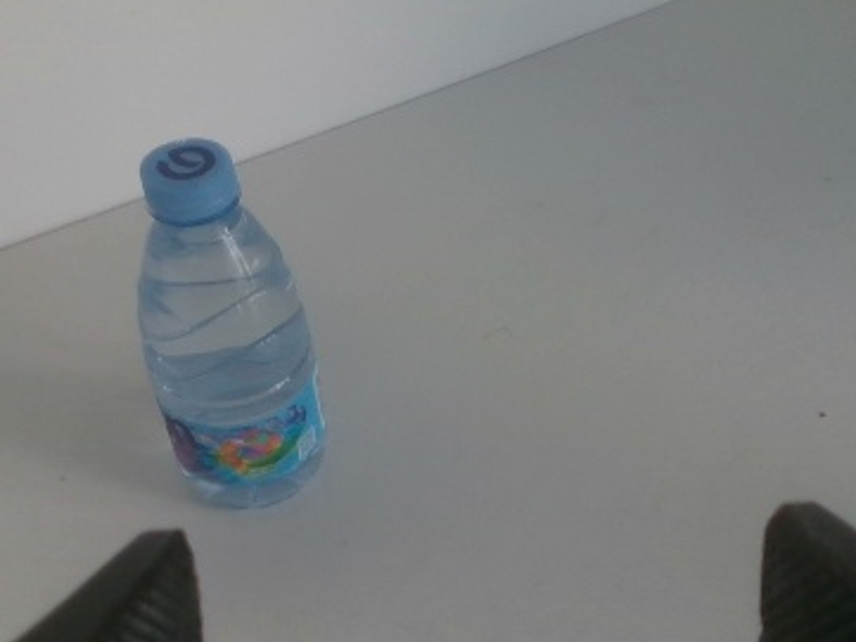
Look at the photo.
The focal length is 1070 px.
Operator: If you pan a magnifier upward starting at the photo's bottom edge, which of the bottle at pixel 231,358 or the blue cap at pixel 188,178 does it pass over first?
Robot: the bottle
Operator: After setting the jaws for the bottle at pixel 231,358 and then reaching for the blue cap at pixel 188,178, is the jaw gap too narrow or too wide?
Robot: too wide
Operator: Placing a thin print of this photo face up on a lightbox and looking down, which side would the bottle at pixel 231,358 appear on: left or right?
Robot: left
